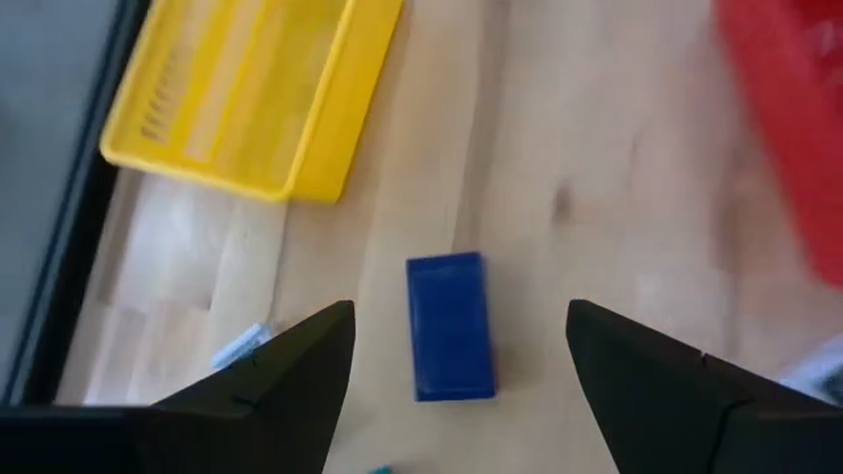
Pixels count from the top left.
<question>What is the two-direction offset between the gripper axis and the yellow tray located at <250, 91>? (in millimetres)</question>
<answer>Left 111 millimetres / up 53 millimetres.</answer>
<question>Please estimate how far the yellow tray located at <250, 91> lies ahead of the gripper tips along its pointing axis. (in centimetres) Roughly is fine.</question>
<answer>~16 centimetres.</answer>
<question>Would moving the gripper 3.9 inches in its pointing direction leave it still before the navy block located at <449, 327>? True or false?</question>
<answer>False.</answer>
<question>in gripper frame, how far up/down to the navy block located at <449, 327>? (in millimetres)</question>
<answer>Down 36 millimetres.</answer>
